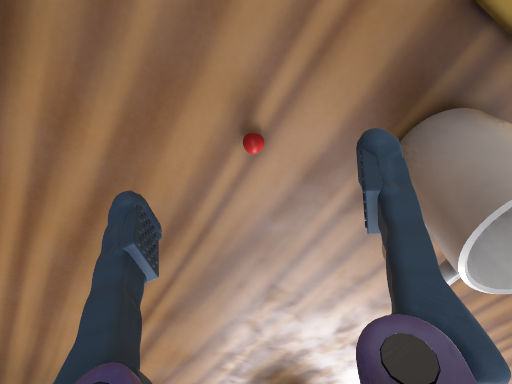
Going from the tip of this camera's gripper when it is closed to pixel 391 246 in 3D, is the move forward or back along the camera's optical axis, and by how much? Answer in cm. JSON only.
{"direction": "back", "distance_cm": 6.1}

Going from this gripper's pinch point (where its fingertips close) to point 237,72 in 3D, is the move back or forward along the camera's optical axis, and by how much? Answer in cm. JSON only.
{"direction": "forward", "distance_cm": 2.5}

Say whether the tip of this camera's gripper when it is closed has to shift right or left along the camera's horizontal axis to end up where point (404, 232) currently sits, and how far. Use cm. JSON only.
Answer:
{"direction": "right", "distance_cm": 4.3}

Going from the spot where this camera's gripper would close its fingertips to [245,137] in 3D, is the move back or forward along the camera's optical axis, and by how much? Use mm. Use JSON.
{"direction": "forward", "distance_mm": 39}

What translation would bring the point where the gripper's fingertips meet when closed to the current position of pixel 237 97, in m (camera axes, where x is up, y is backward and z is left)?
(0.054, -0.033, 0.009)

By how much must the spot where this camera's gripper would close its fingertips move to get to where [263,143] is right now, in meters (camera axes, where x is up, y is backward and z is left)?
(0.028, -0.040, -0.008)

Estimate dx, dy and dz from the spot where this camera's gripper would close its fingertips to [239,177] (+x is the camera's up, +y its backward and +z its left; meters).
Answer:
(0.007, -0.064, 0.009)

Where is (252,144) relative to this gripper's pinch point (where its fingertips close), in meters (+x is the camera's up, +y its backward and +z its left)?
(0.026, -0.036, -0.001)

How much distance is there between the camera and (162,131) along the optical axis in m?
0.179

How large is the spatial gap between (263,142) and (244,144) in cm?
1.2

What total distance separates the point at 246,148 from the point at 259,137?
0.011m

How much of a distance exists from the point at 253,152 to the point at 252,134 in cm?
1.1

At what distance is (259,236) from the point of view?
0.233 meters

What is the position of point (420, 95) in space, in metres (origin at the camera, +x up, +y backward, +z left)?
(0.060, -0.171, -0.102)

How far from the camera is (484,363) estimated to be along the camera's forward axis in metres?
0.048

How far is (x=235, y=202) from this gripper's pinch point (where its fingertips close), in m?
0.079

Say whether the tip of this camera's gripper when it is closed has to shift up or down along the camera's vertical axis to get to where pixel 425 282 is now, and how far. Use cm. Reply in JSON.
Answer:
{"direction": "down", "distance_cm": 2.4}

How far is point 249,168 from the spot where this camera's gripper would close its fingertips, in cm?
6.2

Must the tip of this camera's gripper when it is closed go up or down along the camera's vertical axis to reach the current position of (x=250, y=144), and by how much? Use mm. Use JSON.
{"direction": "up", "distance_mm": 26}

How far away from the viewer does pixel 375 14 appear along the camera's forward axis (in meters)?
0.147
